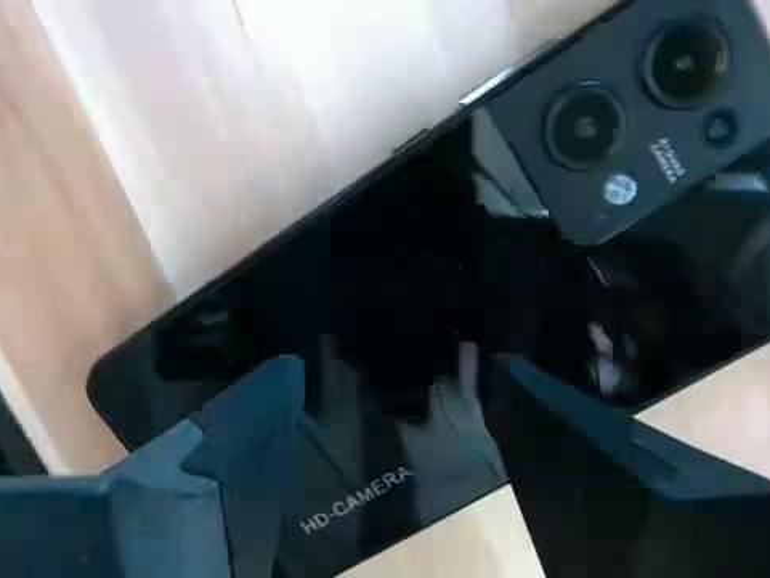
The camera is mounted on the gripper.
(1) Which way is the black phone from the fingertips, left or right, and how far?
1. left: 4 cm
2. right: 4 cm
Solution: 2.
(2) Depth to the black phone, please.
1. 7 cm
2. 10 cm
Solution: 2.
